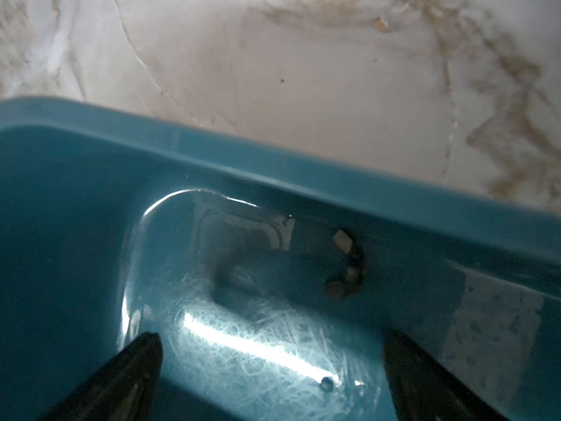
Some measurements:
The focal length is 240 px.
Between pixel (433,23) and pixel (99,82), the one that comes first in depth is pixel (433,23).
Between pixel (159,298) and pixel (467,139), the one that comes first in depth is pixel (467,139).
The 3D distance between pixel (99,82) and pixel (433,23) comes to 6.1 inches.
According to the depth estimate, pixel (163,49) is 4.3 inches from the camera.
